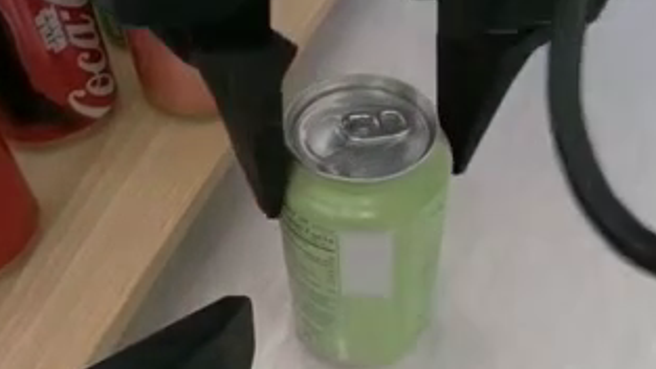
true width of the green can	6 cm
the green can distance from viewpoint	22 cm
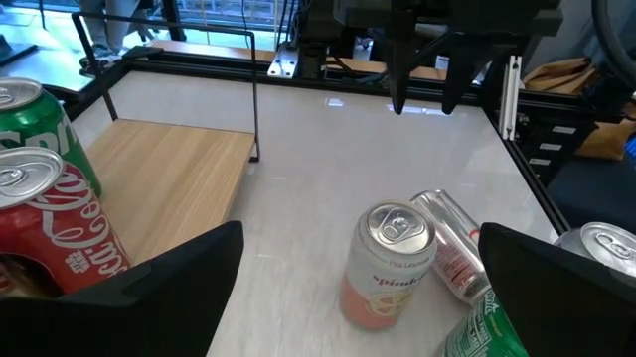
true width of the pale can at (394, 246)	6 cm
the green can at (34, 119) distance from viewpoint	25 cm
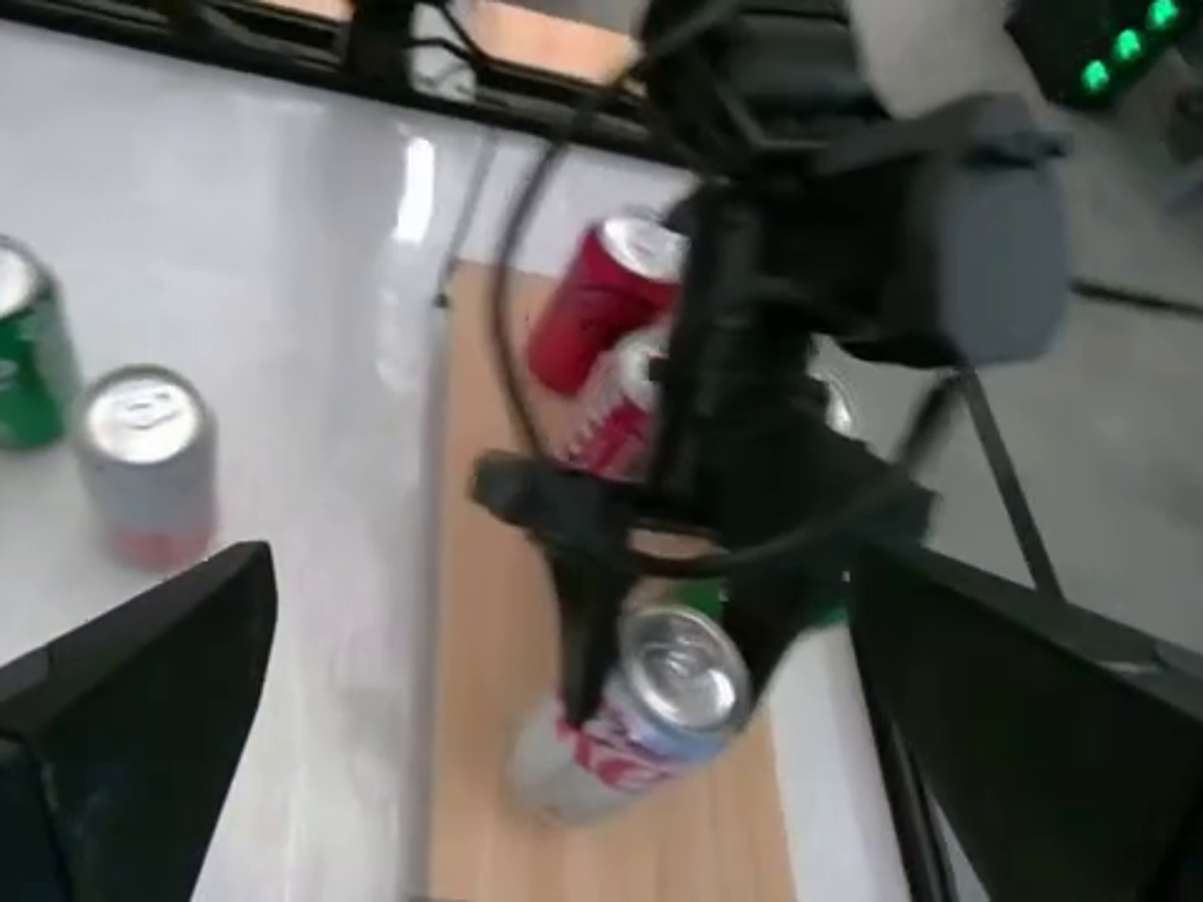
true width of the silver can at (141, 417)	6 cm
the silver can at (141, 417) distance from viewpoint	37 cm
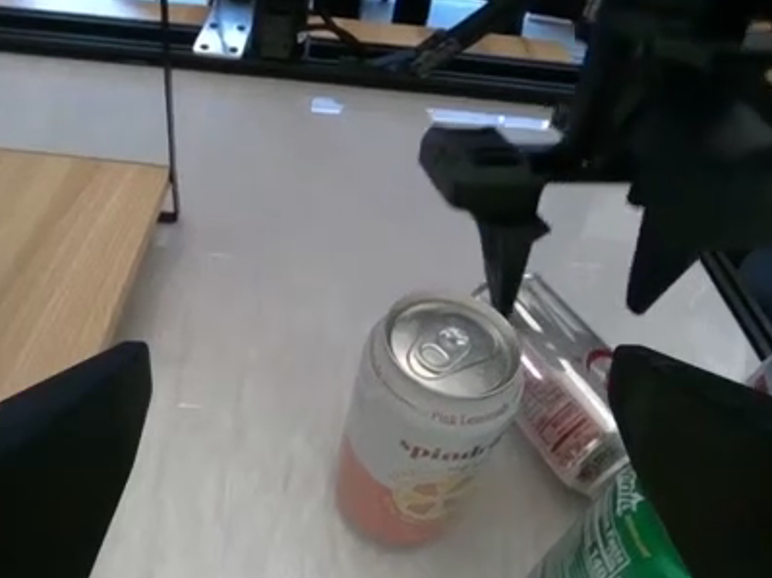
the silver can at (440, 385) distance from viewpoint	23 cm
